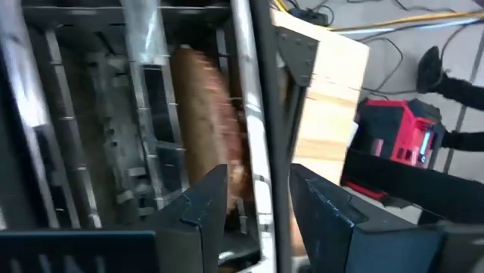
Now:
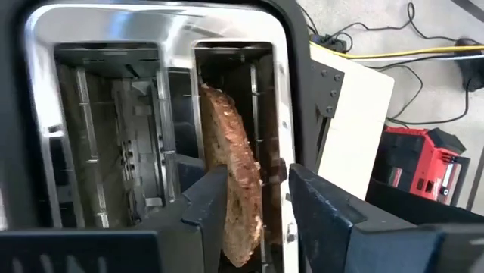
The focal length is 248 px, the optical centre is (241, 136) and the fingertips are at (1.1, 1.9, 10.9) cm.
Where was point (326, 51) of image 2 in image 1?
[303, 22]
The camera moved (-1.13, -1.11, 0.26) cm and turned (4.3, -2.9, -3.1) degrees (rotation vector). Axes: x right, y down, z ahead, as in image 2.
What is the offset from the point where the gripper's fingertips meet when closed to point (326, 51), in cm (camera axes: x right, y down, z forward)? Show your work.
In image 1: (303, 22)
Lens distortion: small
Without the rotation = (303, 22) rotated by (-4.3, 2.9, 3.1) degrees = (320, 46)
Parallax in x = 320 − 326 = -6 px, too small to triangulate
Estimated depth ≈ 32.2 cm
Right of the camera = (x − centre x) × depth / focal length = (326 − 241) × 32.2 / 248 = 11.0 cm
Down from the camera = (y − centre y) × depth / focal length = (51 − 136) × 32.2 / 248 = -11.0 cm
Offset = (right, down, depth) − fingertips = (11.0, -11.0, 32.2) − (1.1, 1.9, 10.9) = (9.9, -12.9, 21.3) cm
Between the fingers? no
